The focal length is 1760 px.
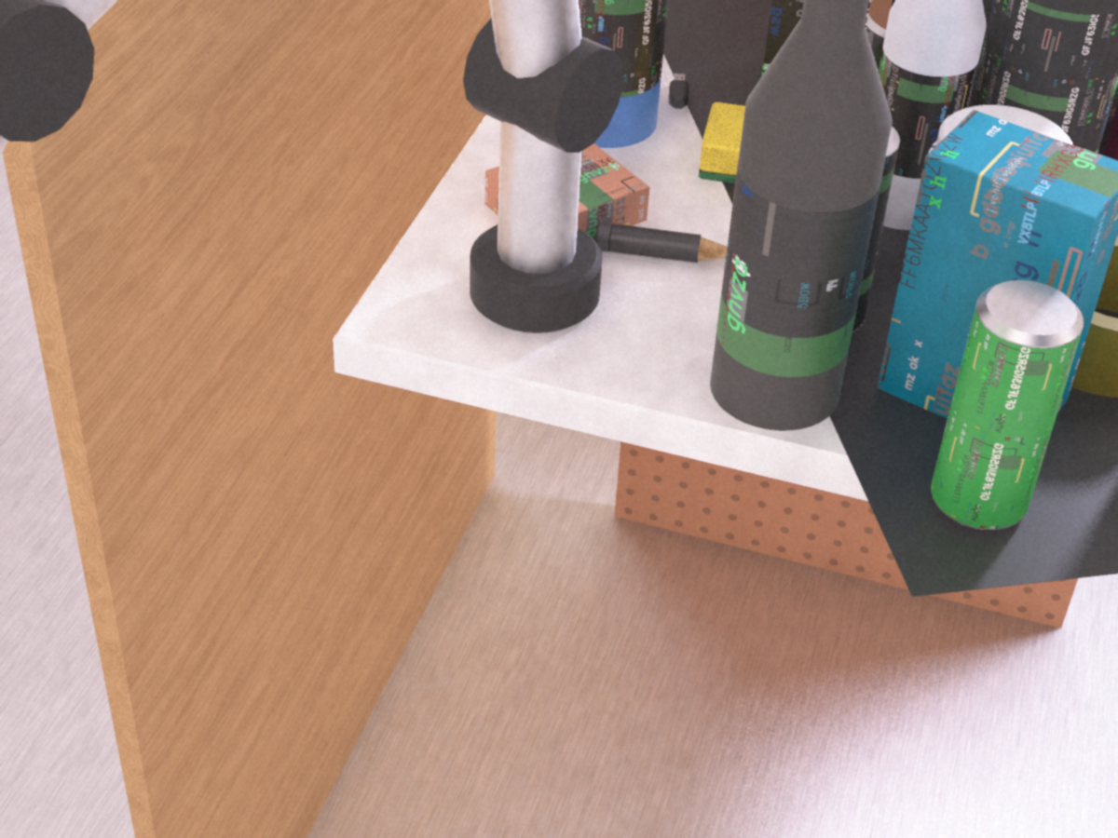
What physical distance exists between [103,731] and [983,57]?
1.284 meters

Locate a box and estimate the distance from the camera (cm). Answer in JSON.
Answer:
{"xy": [992, 236], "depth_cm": 93.2}

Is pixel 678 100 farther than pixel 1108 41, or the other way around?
pixel 678 100

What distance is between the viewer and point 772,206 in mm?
910

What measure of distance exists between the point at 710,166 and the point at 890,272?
14.8 centimetres

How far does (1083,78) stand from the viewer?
3.609ft

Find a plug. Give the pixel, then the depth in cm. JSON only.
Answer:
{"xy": [678, 91], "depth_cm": 126.1}

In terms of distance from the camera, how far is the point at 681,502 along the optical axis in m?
2.216

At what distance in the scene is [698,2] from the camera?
1390 millimetres

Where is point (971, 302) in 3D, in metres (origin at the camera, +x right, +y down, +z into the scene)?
(0.226, -0.064, 0.963)

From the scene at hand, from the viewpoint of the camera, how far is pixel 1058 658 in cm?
211.4

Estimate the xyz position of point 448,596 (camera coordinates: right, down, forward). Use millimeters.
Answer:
(-135, 217, 2149)

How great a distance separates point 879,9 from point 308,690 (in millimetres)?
880

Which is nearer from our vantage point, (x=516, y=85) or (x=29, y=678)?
(x=516, y=85)

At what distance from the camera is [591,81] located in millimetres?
966

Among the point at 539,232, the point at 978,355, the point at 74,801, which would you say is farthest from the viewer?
the point at 74,801

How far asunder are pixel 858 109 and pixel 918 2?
0.226 metres

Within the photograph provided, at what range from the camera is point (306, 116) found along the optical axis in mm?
1409

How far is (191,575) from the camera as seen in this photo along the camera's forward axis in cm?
140.0
